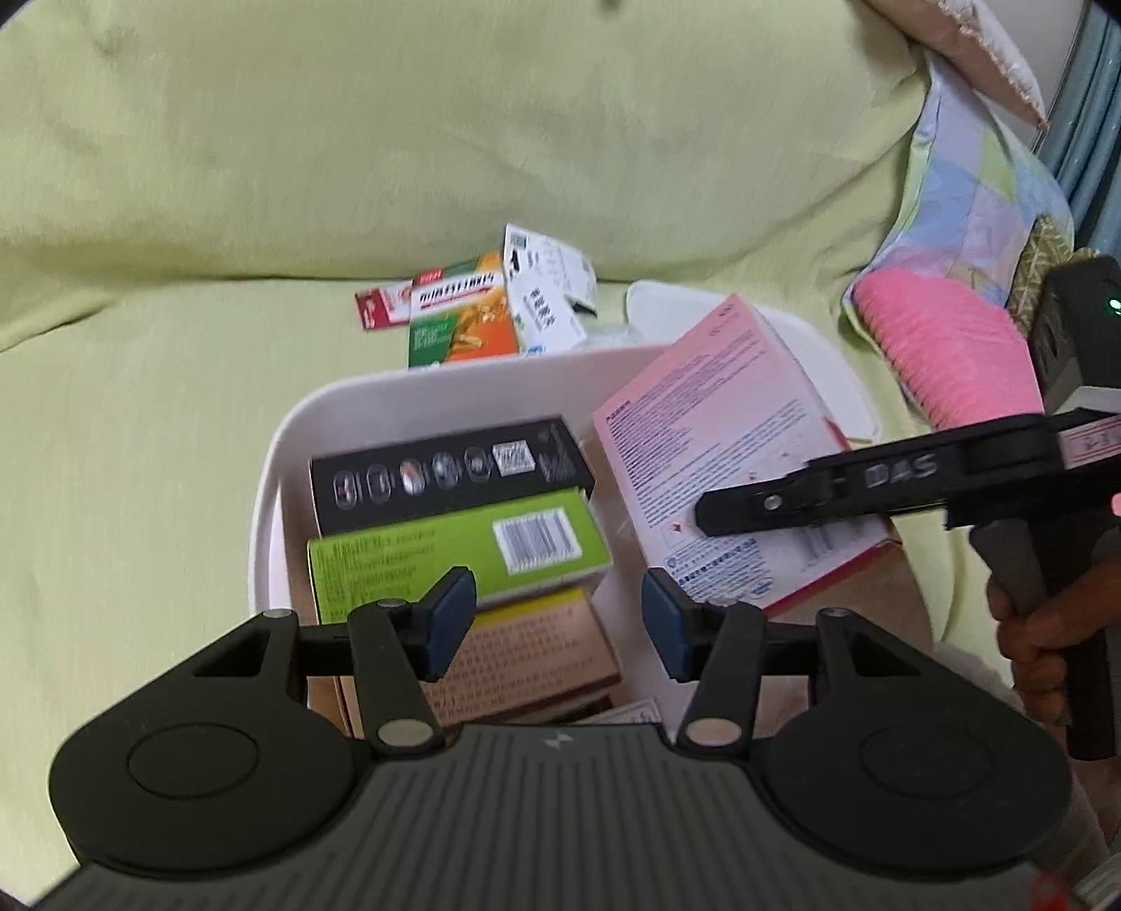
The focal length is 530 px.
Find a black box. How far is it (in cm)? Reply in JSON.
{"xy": [403, 482], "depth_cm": 21.6}
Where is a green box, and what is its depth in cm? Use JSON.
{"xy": [531, 545], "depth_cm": 20.8}
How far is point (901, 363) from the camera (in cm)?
57.4
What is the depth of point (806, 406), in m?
0.19
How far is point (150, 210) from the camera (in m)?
0.34
